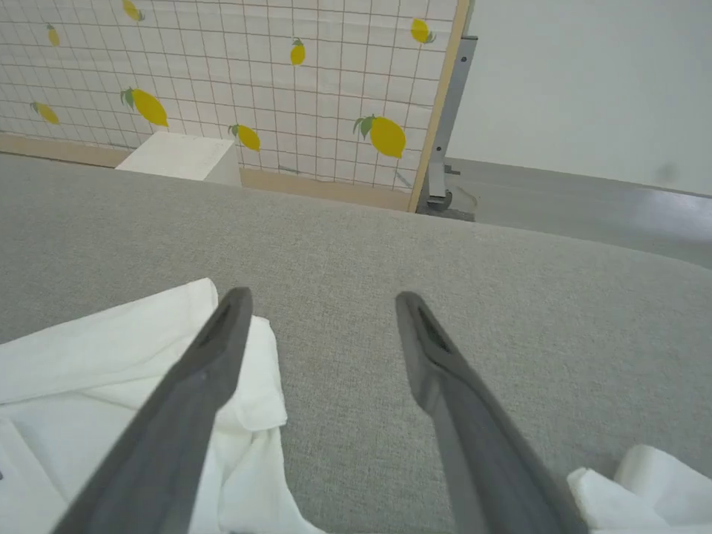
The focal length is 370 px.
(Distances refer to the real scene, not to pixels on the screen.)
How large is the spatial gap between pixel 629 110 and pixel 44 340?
3.775 feet

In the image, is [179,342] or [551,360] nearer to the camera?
[179,342]

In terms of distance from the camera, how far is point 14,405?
18.8 centimetres

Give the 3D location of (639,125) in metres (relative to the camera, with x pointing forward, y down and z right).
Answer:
(0.918, -0.332, 0.663)

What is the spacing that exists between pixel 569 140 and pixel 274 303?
0.965 m

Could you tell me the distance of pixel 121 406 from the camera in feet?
0.654

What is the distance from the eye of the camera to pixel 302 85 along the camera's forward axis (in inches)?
30.43

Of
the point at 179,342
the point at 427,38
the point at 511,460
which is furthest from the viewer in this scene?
the point at 427,38

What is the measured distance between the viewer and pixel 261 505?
0.176 metres

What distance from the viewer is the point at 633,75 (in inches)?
33.15

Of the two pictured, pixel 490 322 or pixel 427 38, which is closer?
pixel 490 322

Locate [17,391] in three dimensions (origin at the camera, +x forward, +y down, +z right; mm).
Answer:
(190, 75, -202)

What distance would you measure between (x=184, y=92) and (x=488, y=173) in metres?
0.826

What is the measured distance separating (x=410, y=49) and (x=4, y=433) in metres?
0.789

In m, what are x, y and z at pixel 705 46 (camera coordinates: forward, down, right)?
(0.786, -0.451, 0.713)

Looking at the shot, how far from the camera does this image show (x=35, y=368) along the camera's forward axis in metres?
0.201

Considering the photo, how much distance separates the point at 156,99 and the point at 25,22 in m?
0.339

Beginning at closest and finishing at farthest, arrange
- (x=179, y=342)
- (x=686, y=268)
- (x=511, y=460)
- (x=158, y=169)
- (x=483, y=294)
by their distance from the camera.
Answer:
(x=511, y=460)
(x=179, y=342)
(x=483, y=294)
(x=686, y=268)
(x=158, y=169)

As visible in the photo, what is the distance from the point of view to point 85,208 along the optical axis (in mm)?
342

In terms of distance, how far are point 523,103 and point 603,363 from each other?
81.0 cm

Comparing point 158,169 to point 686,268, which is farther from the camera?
point 158,169

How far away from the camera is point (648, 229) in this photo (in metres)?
1.066

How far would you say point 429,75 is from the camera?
0.732 meters
